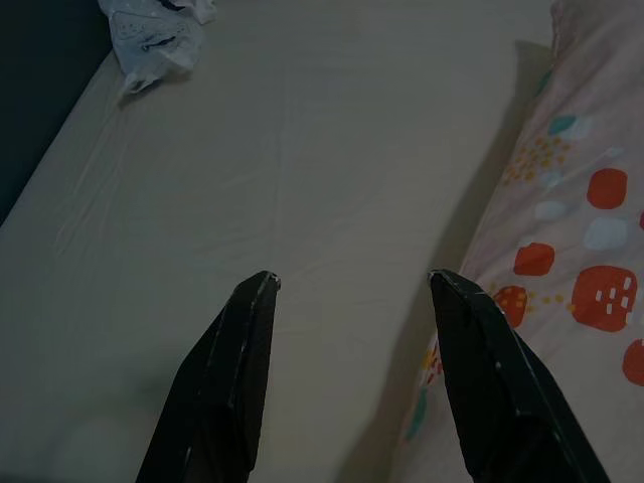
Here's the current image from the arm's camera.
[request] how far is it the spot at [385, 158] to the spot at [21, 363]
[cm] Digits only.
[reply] 47.1
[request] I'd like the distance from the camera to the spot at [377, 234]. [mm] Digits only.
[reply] 458
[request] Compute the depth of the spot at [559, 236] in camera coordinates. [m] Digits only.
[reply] 0.293
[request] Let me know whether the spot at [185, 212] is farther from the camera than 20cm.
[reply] yes
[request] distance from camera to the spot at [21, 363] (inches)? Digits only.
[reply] 17.1
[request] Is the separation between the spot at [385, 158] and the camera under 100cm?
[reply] yes
